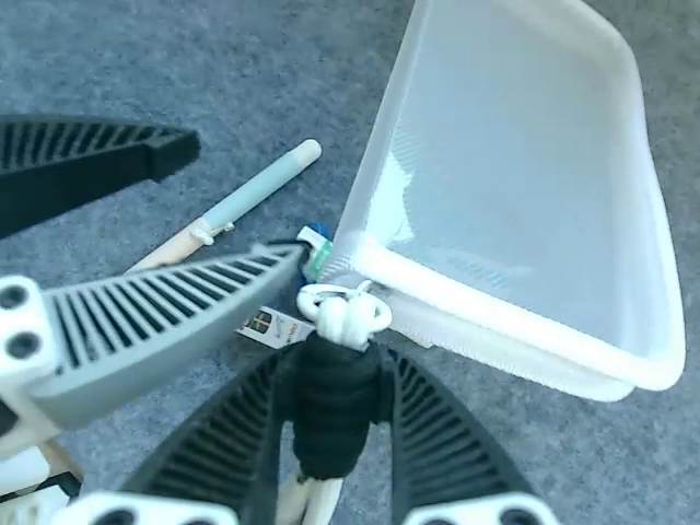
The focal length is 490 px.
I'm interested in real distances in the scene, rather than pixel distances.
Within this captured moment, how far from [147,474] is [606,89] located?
0.27 metres

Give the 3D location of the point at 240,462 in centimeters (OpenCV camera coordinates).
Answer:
(-2.1, 3.5, 8.7)

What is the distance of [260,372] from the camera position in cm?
11.1

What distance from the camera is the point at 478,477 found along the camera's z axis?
0.08m

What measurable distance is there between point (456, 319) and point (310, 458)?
0.185 ft

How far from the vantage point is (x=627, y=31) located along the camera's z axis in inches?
11.29

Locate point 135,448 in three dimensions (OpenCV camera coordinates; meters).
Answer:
(-0.109, 0.089, 0.236)

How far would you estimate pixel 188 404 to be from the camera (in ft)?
0.79

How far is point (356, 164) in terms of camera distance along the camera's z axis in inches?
10.53

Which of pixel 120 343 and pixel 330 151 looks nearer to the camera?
pixel 120 343

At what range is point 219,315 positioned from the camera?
4.29 inches

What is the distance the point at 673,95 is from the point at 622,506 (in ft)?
0.72

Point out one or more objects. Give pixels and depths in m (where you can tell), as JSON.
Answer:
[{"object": "black pull cord", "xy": [334, 410]}, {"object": "pen", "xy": [246, 201], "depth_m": 0.254}]

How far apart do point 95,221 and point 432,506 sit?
246 millimetres

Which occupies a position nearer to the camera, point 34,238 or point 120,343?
point 120,343

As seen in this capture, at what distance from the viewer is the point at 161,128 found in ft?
0.45

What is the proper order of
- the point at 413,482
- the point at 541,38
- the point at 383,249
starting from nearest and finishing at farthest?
the point at 413,482, the point at 383,249, the point at 541,38

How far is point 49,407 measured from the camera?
0.300ft
